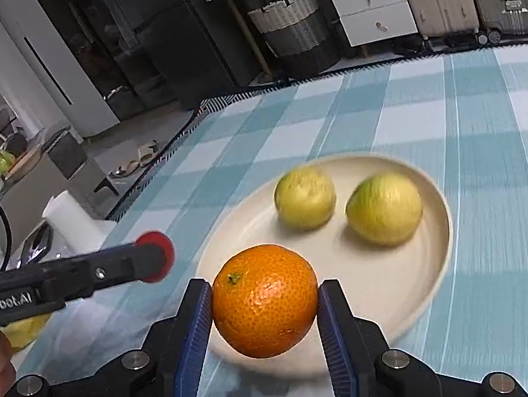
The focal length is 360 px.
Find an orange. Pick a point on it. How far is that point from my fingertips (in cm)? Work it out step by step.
Where the fingertips would meet: at (267, 302), depth ≈ 12.9 cm
Orange: at (266, 300), depth ≈ 11.1 cm
Ahead = object depth − fingertip depth = 11.1 − 12.9 = -1.8 cm
Right of the fingertips ≈ -0.1 cm
Down from the fingertips ≈ -0.6 cm
Distance = √(ahead² + right² + down²) = √((-1.8)² + (-0.1)² + (-0.6)²) = 1.9 cm
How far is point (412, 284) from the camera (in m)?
0.21
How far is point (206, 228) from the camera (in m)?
0.38
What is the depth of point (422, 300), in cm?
18.6
